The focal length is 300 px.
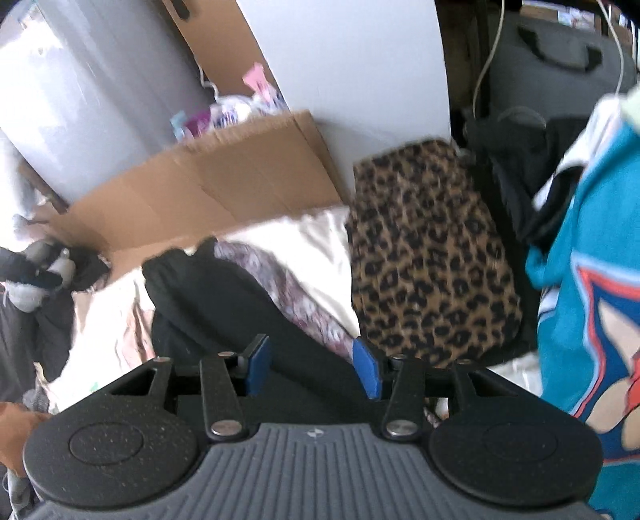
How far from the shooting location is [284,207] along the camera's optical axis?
551mm

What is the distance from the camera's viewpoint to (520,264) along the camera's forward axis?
1.054 ft

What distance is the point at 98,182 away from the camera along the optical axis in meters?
0.579

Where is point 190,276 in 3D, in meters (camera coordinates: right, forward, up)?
(-0.231, 0.505, -0.008)

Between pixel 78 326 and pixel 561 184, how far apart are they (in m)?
0.997

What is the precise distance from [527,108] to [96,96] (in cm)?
87.3

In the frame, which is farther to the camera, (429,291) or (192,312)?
(192,312)

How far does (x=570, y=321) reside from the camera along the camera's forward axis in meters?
0.196

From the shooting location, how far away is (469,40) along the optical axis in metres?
0.391

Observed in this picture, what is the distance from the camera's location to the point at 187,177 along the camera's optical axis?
48.4cm

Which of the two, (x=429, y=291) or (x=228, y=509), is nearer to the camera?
(x=228, y=509)

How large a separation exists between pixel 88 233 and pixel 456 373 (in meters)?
1.001

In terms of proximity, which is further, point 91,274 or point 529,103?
point 91,274

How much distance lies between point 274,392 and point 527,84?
705mm

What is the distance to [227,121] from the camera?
0.462 meters

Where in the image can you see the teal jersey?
(592, 320)

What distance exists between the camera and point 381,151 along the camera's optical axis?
432 mm

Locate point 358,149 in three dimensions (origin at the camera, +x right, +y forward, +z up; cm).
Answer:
(6.3, 43.6, 19.3)
